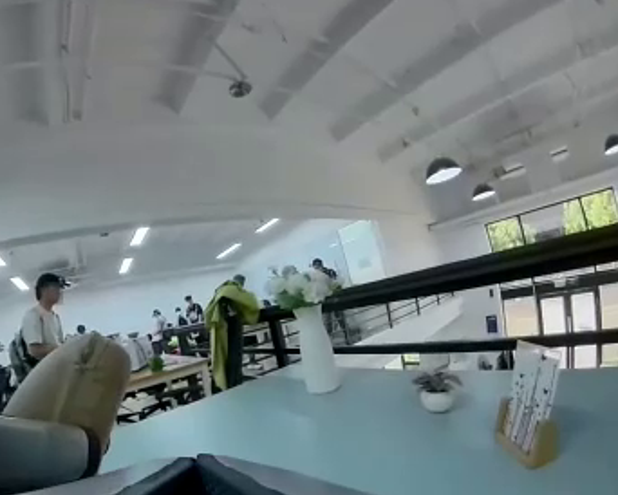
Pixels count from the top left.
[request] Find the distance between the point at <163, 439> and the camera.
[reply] About 0.46 metres
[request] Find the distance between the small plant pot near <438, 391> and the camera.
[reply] About 0.47 metres
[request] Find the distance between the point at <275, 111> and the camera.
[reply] About 3.96 metres
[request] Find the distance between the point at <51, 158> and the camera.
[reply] About 1.94 metres
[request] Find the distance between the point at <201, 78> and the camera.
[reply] About 2.83 metres
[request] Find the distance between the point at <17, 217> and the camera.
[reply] About 1.54 metres
